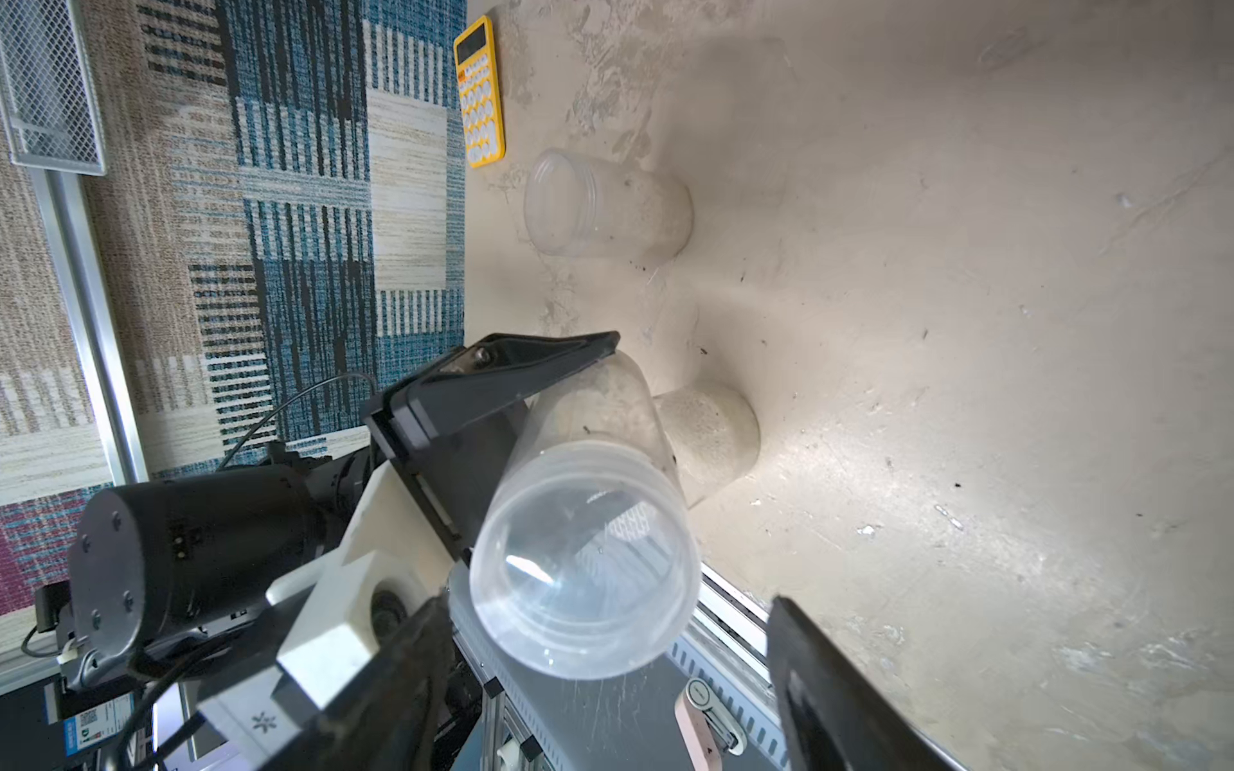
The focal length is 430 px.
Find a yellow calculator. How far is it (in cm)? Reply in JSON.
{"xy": [473, 44], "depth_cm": 52.2}
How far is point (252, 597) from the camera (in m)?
0.178
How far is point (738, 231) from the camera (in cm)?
32.9
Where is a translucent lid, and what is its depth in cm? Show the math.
Pixel: (585, 608)
Opposite edges: (471, 590), (689, 533)
Span in pixels = √((689 - 471)² + (590 - 533)²) = 225 px
Real span ≈ 5.2 cm
Depth = focal length · real span / span in pixels = 430 · 5.2 / 225 = 9.9 cm
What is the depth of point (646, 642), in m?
0.102
